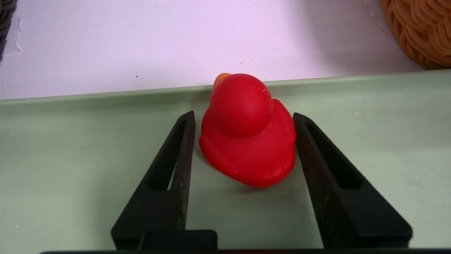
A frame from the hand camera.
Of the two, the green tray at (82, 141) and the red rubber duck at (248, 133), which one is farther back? The green tray is further.
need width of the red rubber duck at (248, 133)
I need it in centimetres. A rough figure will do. About 5cm.
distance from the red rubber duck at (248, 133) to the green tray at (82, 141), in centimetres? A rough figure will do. The distance is about 10cm.
